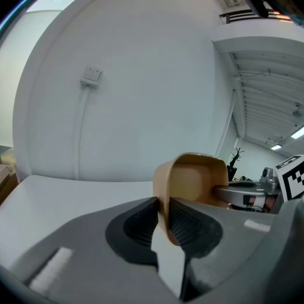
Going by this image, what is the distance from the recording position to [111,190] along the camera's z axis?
409mm

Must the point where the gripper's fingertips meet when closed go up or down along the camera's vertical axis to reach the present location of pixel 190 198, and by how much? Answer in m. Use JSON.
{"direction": "down", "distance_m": 0.033}

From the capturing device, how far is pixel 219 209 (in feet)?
0.18

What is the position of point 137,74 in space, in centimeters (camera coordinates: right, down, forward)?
(-8.4, -40.5, 38.4)

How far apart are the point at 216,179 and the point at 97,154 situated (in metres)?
0.51

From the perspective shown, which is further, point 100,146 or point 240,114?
point 240,114

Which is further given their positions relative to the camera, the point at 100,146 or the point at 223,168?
the point at 100,146

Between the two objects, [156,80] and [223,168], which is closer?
[223,168]

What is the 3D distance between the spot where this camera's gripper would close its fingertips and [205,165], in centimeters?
10.7

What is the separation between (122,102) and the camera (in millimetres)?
413

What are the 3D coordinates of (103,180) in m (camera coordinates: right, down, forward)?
(-0.295, 0.167, 0.494)

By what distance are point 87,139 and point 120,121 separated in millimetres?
186

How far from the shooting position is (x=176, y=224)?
75mm

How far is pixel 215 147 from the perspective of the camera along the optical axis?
4.369ft

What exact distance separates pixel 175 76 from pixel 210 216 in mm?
722

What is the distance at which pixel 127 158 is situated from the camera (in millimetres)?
539

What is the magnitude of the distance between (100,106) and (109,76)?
15.0 centimetres

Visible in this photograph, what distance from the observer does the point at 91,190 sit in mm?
360

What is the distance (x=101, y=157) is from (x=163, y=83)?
0.56 meters

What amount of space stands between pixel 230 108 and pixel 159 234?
6.726 ft

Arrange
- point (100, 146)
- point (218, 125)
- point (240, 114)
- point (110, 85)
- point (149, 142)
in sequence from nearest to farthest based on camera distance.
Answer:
point (110, 85) → point (100, 146) → point (149, 142) → point (218, 125) → point (240, 114)

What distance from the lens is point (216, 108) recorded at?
0.94m

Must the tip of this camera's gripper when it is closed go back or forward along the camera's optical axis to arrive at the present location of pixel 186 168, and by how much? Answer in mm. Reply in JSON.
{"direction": "forward", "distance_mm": 40}

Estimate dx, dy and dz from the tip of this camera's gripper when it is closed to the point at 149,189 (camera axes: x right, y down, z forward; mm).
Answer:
(-32, 165, 390)

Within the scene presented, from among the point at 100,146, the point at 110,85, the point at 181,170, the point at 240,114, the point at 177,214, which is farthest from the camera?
the point at 240,114

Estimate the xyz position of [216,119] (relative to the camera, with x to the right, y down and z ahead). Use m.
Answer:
(0.897, -0.468, 1.023)

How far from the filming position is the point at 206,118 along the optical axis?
0.85 m
